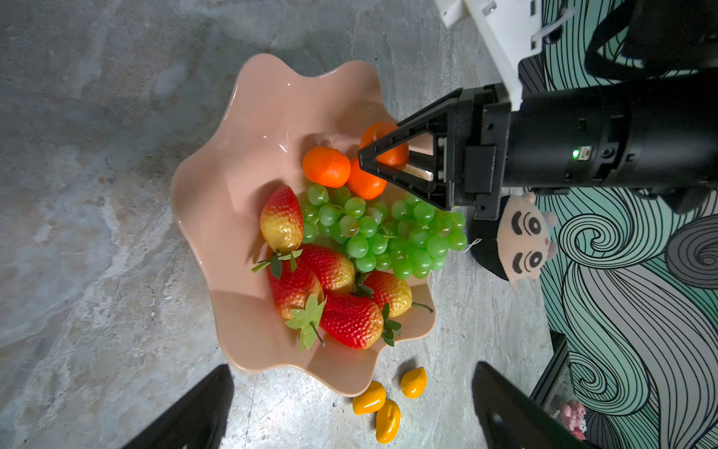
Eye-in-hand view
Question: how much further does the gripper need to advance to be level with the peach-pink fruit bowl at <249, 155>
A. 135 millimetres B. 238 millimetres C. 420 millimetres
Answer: A

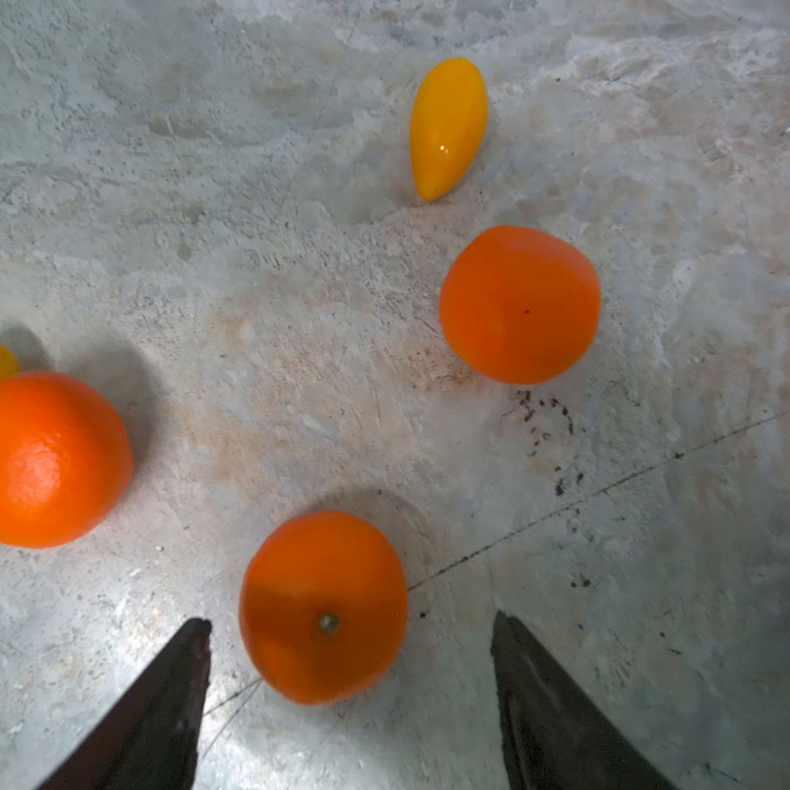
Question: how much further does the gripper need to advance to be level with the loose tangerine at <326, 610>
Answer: 9 millimetres

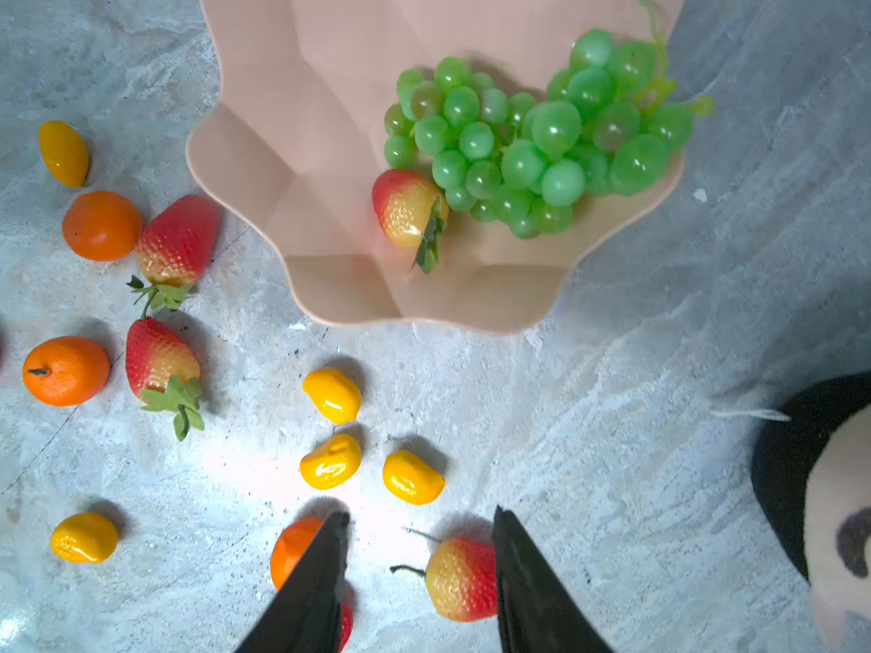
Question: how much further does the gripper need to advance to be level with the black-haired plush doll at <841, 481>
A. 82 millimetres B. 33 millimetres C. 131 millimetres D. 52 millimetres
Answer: D

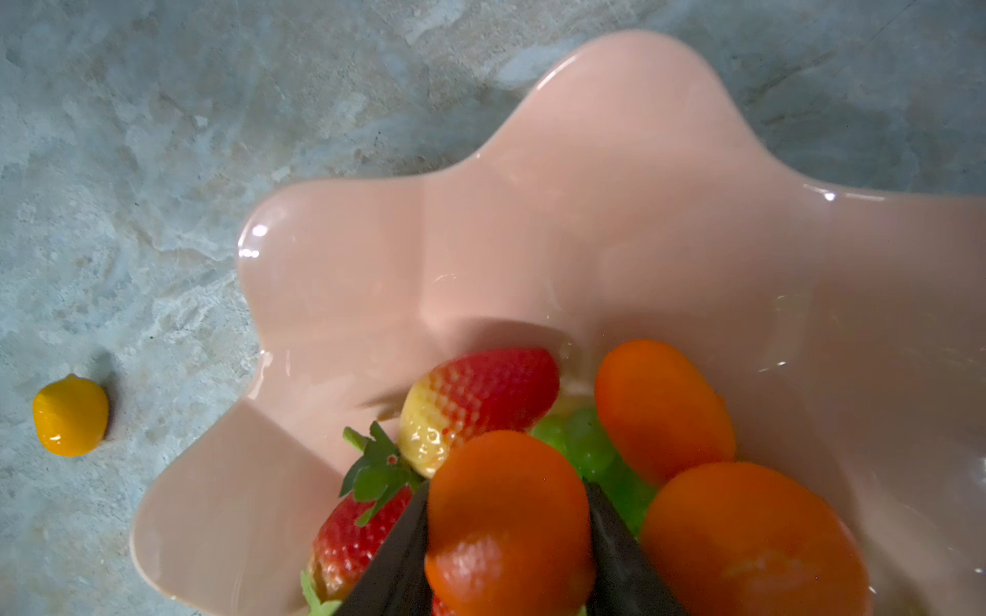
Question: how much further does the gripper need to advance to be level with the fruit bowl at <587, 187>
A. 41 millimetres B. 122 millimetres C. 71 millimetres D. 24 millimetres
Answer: A

